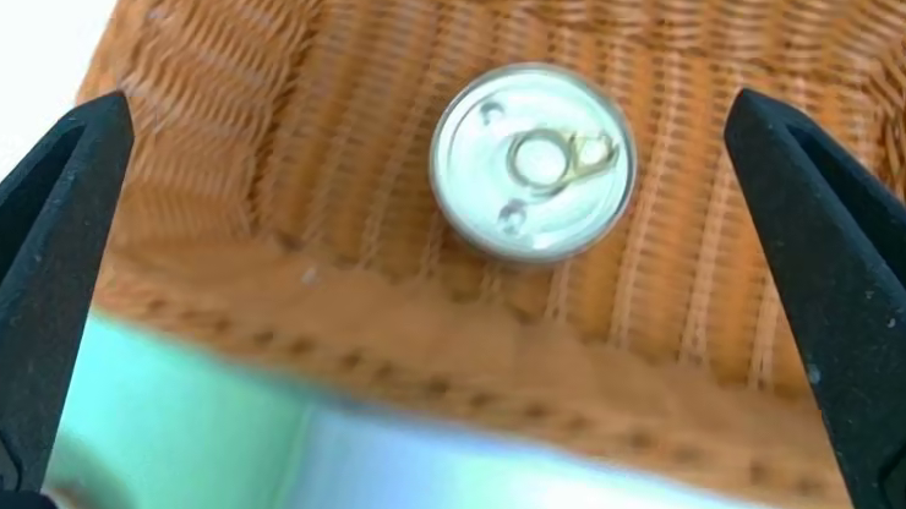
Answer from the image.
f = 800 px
How wide is the tin can from the gripper's point of view?
Answer:
The true width of the tin can is 6.6 centimetres.
What is the distance between the camera and the tin can?
Answer:
From where the picture was taken, the tin can is about 26.8 centimetres away.
